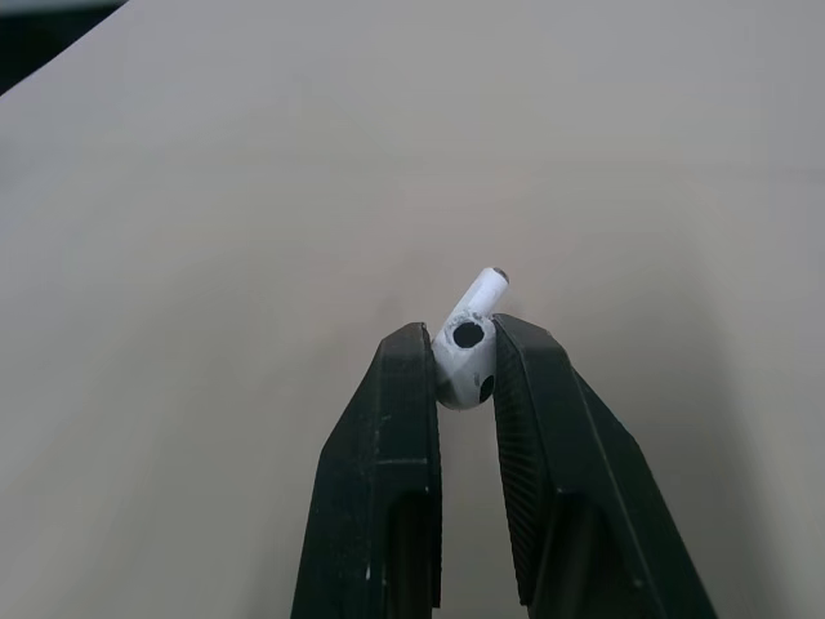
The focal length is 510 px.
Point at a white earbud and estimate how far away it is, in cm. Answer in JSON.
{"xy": [464, 353], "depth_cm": 9.1}
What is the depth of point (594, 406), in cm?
6.7
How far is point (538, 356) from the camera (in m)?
0.075
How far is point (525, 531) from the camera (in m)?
0.067
